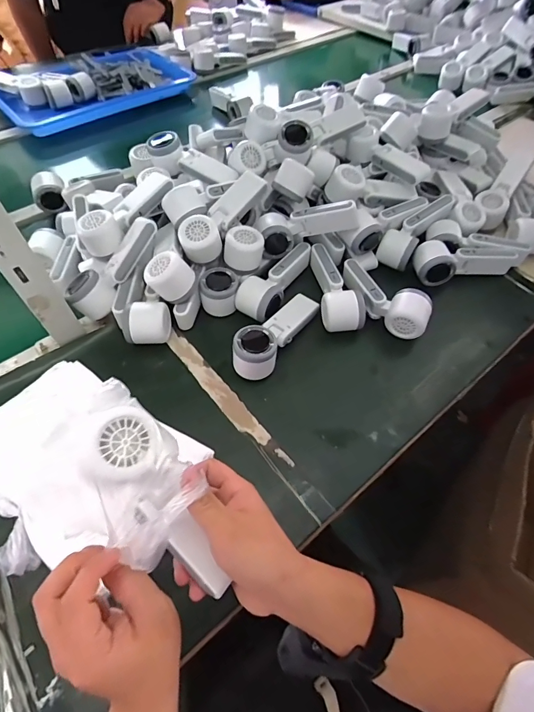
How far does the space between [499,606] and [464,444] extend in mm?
855

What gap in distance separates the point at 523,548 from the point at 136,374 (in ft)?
3.988

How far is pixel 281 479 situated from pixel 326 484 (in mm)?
53

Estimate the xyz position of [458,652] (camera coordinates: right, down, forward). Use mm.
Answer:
(161, 249, 333)

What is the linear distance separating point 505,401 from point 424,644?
1086 mm

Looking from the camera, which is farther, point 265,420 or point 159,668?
point 265,420

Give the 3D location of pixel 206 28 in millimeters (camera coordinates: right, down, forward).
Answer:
(-197, -1076, 1246)

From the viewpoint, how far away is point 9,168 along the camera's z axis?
99.9 cm

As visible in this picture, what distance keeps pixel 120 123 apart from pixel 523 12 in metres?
1.080

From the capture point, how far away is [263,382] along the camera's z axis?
54.2 cm

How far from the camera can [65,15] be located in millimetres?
1299

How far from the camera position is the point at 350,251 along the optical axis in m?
0.636

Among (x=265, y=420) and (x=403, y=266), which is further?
(x=403, y=266)

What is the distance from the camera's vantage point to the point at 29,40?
4.520 ft

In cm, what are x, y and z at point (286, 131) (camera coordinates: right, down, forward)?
(3.3, -37.2, 63.0)

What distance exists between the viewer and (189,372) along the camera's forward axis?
1.803 ft

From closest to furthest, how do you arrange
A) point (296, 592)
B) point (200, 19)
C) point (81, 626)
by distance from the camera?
point (81, 626) → point (296, 592) → point (200, 19)

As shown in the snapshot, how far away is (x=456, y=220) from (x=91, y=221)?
1.926 feet

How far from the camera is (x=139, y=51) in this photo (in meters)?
1.143

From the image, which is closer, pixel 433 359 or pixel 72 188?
pixel 433 359

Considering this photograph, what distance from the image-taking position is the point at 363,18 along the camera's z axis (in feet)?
4.212

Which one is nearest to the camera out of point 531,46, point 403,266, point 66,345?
point 66,345

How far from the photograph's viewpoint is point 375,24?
4.119 ft
